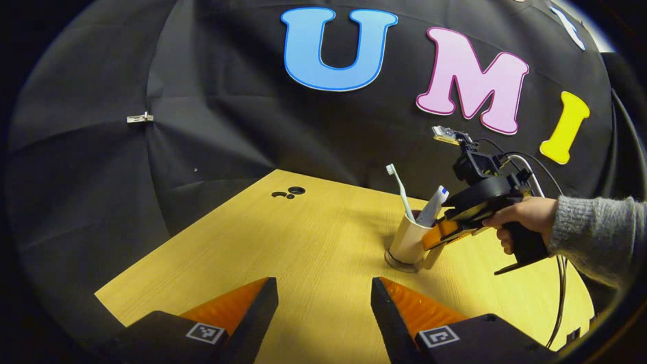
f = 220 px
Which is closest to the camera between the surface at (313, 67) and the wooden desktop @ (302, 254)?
wooden desktop @ (302, 254)
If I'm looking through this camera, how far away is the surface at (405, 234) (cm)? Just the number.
40.2
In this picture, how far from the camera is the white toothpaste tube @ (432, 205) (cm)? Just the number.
38.2
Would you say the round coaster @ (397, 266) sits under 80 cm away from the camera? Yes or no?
yes
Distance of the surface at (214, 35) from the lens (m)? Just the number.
0.547
